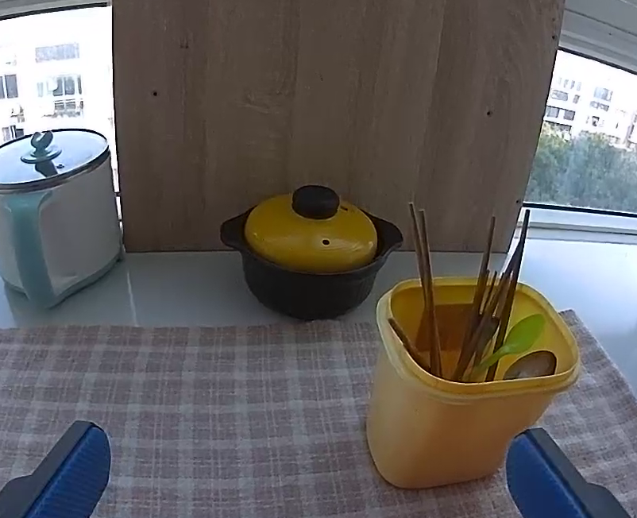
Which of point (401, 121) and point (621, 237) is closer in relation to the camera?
point (401, 121)

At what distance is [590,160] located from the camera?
30.47 inches

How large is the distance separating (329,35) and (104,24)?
0.29m

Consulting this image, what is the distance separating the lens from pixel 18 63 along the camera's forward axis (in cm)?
54.5

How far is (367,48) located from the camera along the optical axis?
0.53m

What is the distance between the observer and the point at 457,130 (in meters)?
0.60

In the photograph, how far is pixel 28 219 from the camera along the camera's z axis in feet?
1.38

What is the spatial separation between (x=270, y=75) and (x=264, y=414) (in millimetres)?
365

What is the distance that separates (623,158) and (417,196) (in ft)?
1.56

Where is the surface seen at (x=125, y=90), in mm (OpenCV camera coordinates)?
(-218, -196, 507)

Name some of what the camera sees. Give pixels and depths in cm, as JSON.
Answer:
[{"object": "leaning wooden board", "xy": [333, 92], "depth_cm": 55.3}, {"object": "checked cloth", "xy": [191, 426], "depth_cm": 39.6}, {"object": "lidded grey canister", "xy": [52, 215], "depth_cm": 45.1}, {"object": "yellow-lidded black pot", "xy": [311, 259], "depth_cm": 48.7}, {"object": "yellow tub", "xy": [461, 418], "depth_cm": 29.8}, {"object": "green spoon", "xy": [518, 336], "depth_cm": 37.4}]

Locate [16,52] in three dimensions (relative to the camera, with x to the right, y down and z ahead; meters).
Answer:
(-0.408, -0.292, 0.535)

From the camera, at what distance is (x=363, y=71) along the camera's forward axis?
54.5cm

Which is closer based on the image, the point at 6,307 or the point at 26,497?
the point at 26,497

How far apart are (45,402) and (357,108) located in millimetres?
467

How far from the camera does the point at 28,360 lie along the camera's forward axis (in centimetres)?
42.6

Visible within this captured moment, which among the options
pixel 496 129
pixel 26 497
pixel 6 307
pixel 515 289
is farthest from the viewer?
pixel 496 129

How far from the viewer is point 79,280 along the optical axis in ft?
1.69
